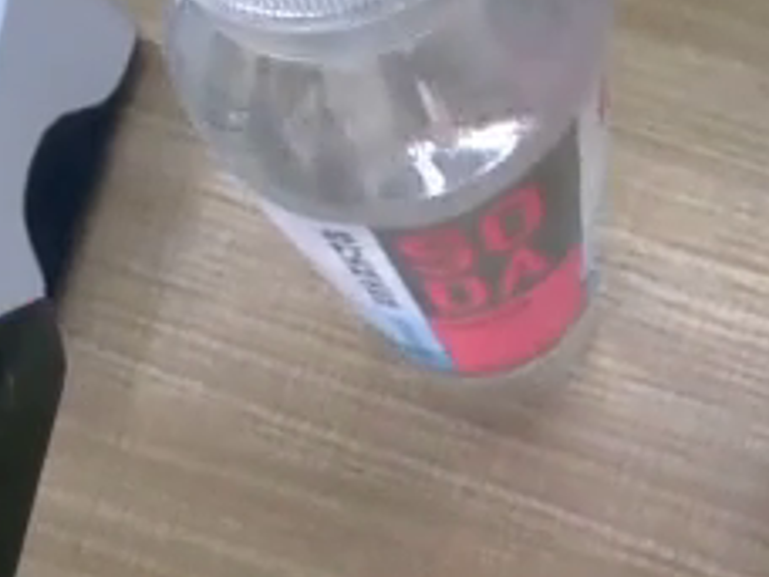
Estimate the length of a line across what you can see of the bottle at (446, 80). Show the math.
Actual span ≈ 5.0 cm
Edges: (177, 80), (598, 80)
Span in pixels = 598 - 177 = 421 px
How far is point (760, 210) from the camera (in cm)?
27.8
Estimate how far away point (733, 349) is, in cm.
27.4
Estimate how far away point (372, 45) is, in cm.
10.7
